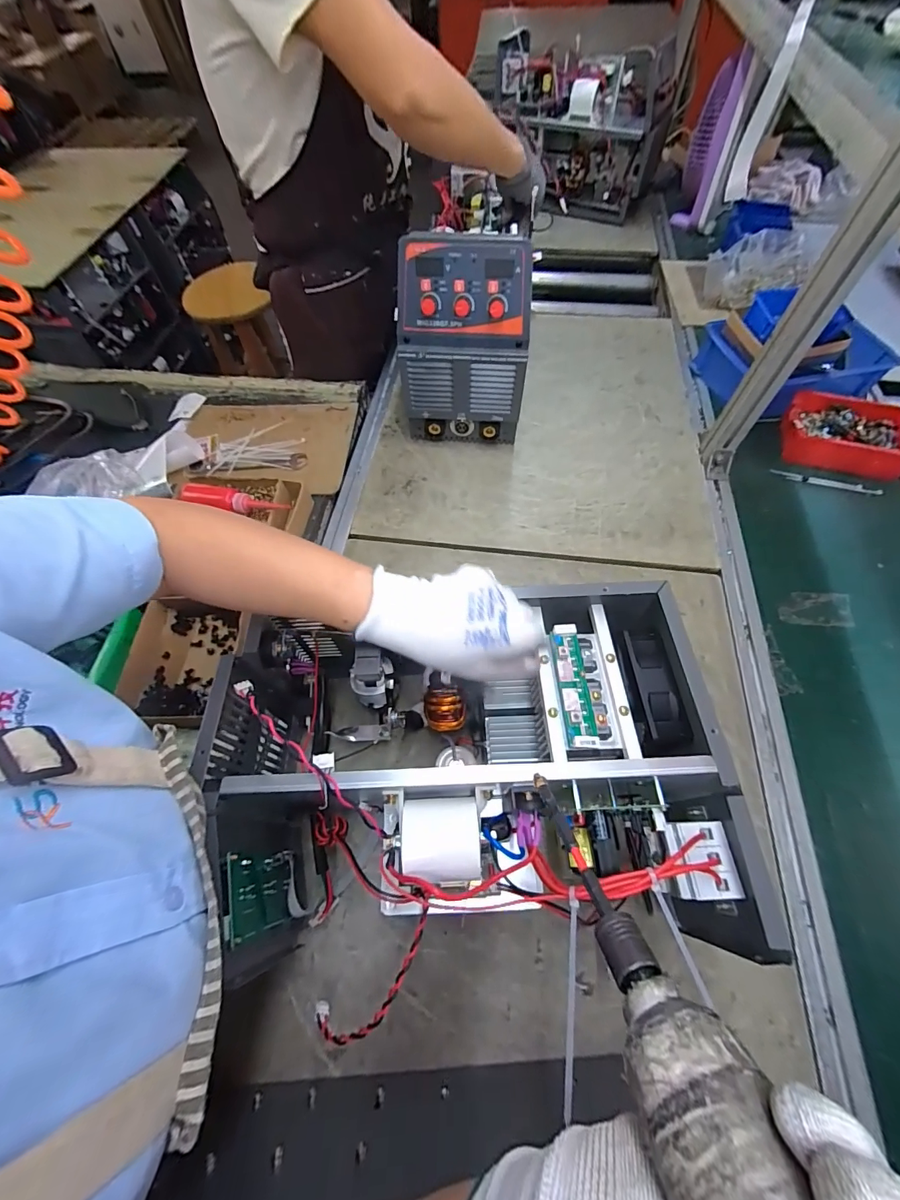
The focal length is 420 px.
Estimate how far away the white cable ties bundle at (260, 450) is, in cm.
77.7
